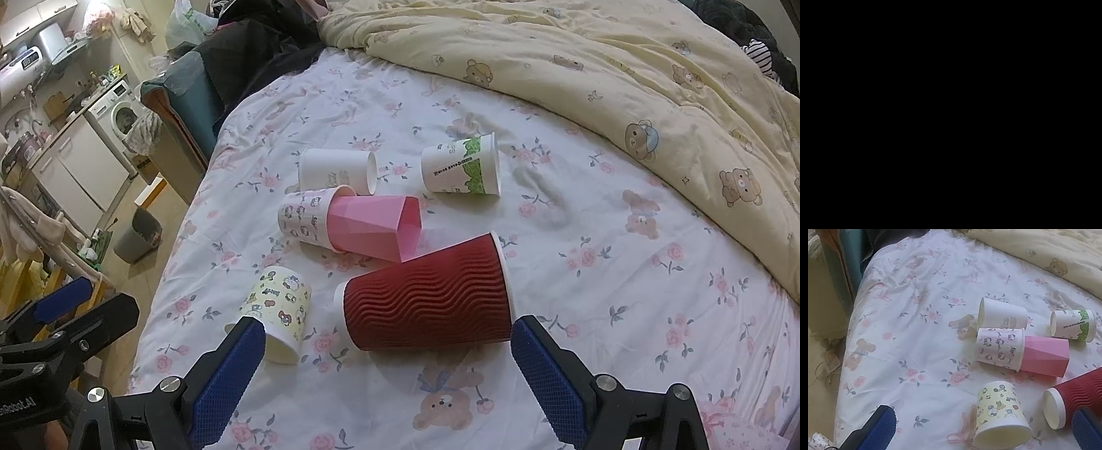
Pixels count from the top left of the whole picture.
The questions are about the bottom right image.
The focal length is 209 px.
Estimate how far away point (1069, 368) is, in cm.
36.2
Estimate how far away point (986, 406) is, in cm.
24.2
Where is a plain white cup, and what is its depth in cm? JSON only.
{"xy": [1002, 316], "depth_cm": 35.7}
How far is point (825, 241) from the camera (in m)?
0.340
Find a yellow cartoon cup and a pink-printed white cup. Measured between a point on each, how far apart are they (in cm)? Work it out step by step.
Yellow cartoon cup: at (1000, 415), depth: about 22.3 cm
Pink-printed white cup: at (999, 348), depth: about 31.3 cm
Gap across the image: about 7.4 cm
Depth gap = 31.3 - 22.3 = 9.0 cm
Total distance = sqrt(gap across the image^2 + depth gap^2) = sqrt(7.4^2 + 9.0^2) = 11.7 cm
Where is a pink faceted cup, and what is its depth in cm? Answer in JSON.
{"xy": [1045, 357], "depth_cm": 30.9}
